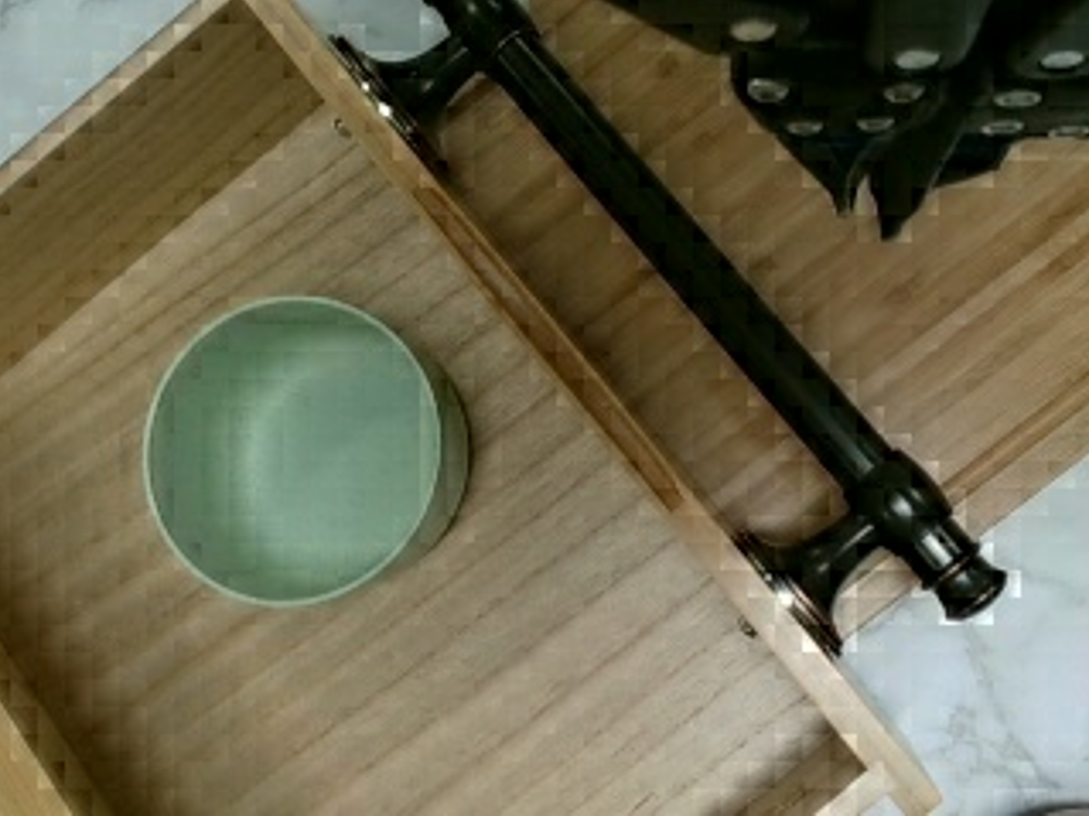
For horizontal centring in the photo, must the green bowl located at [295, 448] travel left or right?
Right
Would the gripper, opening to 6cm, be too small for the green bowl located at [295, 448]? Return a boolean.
True
